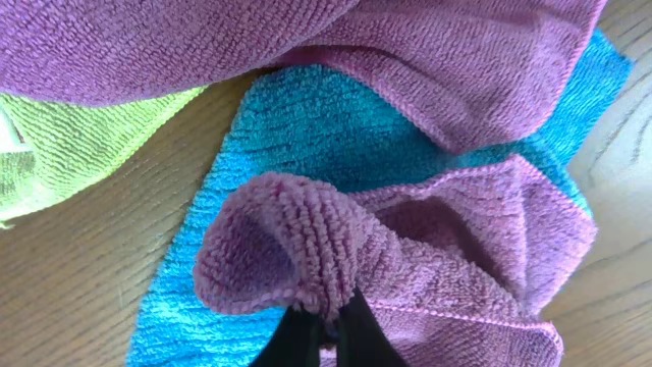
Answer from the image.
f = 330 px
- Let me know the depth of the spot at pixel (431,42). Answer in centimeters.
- 11.9 centimeters.
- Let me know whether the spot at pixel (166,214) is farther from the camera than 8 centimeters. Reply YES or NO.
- YES.
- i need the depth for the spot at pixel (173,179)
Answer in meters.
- 0.150 meters.
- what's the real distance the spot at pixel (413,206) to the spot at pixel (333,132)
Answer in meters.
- 0.044 meters.
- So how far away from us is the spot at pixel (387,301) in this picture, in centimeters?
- 11.3 centimeters.
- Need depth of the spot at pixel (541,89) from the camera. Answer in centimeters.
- 12.7 centimeters.
